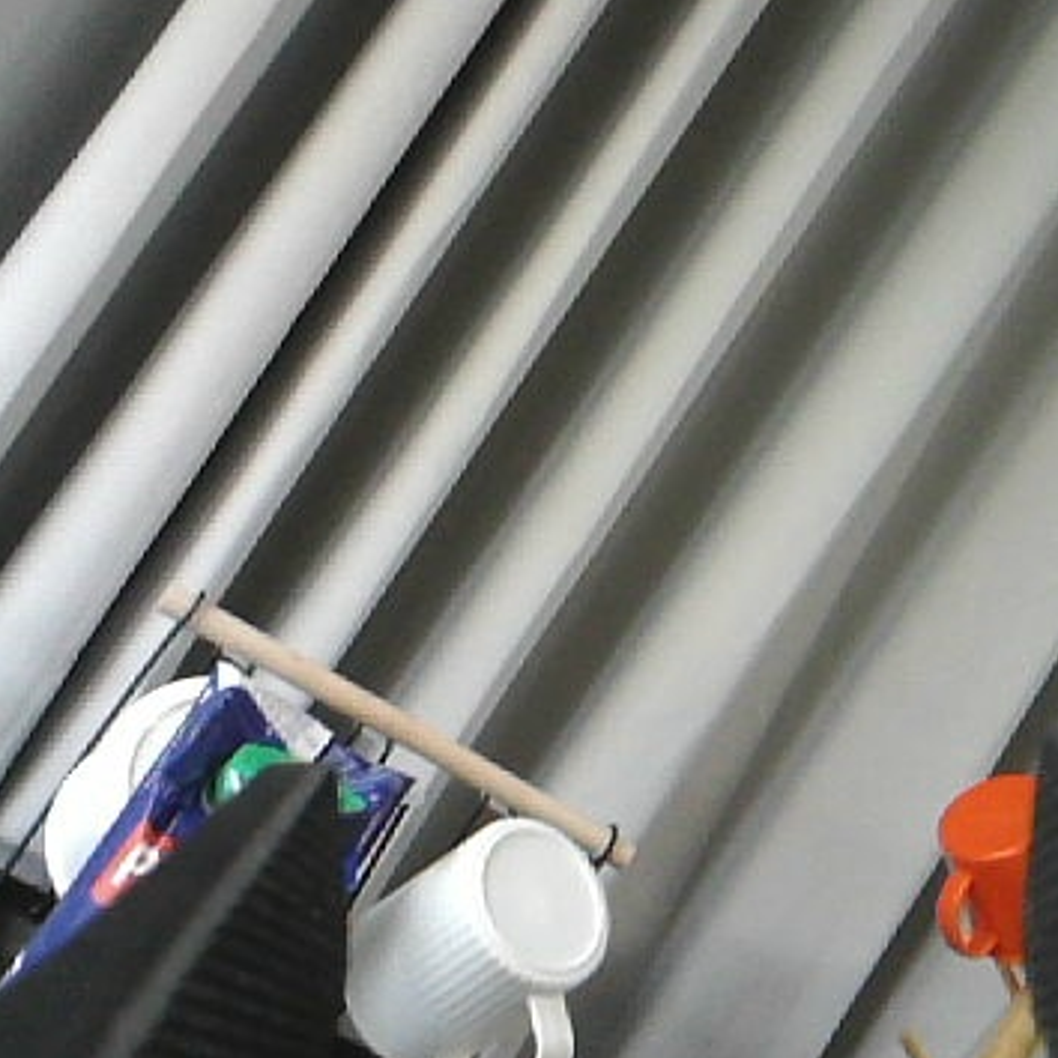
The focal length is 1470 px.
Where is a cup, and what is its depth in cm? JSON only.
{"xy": [467, 957], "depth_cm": 59.2}
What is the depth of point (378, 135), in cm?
77.5
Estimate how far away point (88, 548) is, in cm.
73.4
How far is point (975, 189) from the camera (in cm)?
89.8
